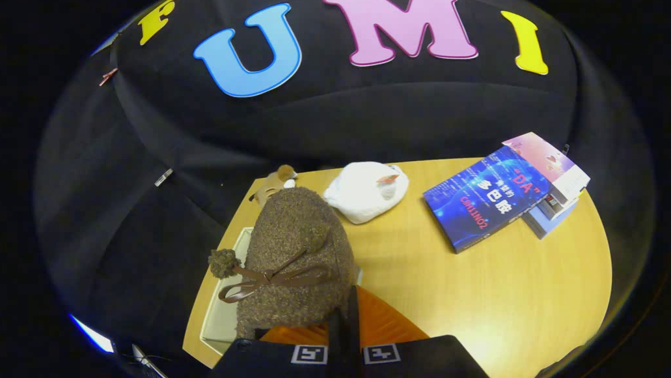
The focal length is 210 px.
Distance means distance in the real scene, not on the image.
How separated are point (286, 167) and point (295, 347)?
0.63 metres

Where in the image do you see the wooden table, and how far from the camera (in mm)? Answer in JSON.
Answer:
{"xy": [509, 300], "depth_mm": 240}

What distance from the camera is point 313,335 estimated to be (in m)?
0.08

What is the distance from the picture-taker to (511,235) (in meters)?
0.33

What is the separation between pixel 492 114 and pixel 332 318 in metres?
0.71

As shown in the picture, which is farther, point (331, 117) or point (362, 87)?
point (331, 117)

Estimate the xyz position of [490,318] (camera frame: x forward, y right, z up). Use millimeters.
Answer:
(234, 277, -260)

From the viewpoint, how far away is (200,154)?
77.3 cm

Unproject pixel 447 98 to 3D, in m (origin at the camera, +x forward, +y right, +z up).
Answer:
(0.496, 0.311, 0.302)

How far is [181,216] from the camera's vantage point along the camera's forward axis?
2.629 feet

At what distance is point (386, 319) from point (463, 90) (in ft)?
2.10

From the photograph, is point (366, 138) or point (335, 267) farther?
point (366, 138)

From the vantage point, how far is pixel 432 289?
1.078 ft

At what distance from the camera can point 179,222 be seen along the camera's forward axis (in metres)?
0.79

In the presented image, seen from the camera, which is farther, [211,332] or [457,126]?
[457,126]

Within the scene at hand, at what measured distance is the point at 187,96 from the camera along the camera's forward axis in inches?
22.47

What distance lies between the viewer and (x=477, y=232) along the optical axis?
332mm

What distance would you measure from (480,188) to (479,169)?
0.201ft
